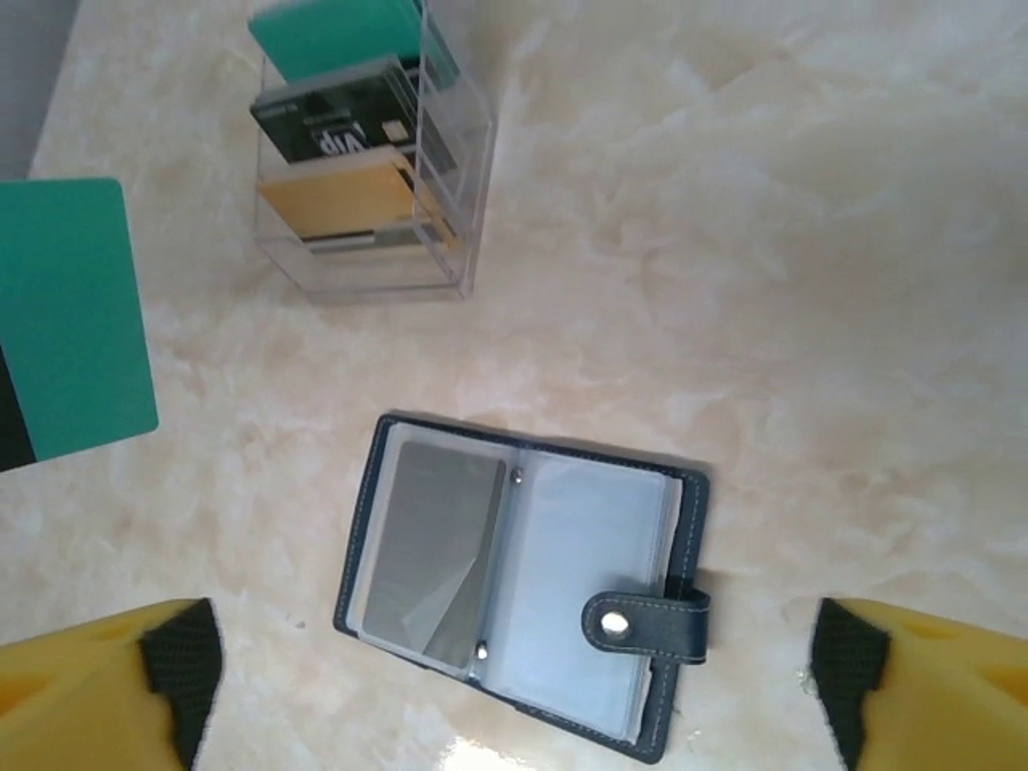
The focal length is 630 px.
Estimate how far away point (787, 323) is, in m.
0.232
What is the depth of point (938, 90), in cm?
22.4
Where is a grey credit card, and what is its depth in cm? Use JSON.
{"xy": [426, 545], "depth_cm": 27.0}
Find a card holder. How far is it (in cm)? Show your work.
Location: (522, 585)
Edge pixels: (506, 701), (557, 441)
Span in the image = √((557 - 506)² + (701 - 441)²) = 265 px
Real span ≈ 10.4 cm
Distance = focal length × real span / span in the image = 630 × 10.4 / 265 = 24.7 cm
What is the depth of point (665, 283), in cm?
25.8
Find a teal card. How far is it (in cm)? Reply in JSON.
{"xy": [63, 315], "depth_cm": 17.1}
